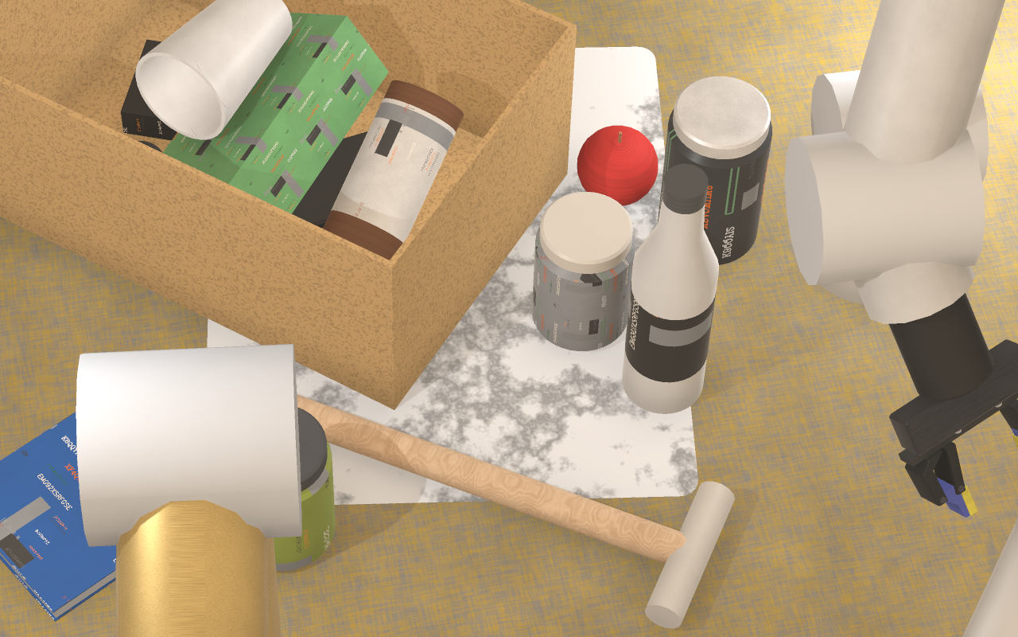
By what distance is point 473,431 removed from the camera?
198.9 centimetres

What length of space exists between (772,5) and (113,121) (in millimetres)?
546

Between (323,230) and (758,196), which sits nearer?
(323,230)

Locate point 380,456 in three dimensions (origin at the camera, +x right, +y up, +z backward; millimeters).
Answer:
(-92, -99, -1956)

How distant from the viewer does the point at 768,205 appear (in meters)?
2.122

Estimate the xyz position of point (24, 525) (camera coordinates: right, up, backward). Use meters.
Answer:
(-0.339, -0.145, -1.918)

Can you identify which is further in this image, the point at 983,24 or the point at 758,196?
the point at 758,196

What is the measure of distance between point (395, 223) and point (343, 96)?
0.346ft

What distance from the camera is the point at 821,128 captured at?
6.577ft

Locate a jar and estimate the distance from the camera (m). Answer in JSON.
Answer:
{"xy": [583, 271], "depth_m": 1.955}

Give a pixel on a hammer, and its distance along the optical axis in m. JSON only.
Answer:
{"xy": [552, 504], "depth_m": 1.925}

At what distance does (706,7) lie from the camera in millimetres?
2245

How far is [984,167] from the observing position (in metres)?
1.970

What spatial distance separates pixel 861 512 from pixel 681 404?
15.3 cm

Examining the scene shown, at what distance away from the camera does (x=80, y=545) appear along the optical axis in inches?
75.16

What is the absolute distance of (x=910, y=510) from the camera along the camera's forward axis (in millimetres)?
1957

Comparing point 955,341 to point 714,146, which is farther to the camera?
point 714,146

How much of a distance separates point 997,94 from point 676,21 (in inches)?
10.46

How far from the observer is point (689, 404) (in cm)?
200.4
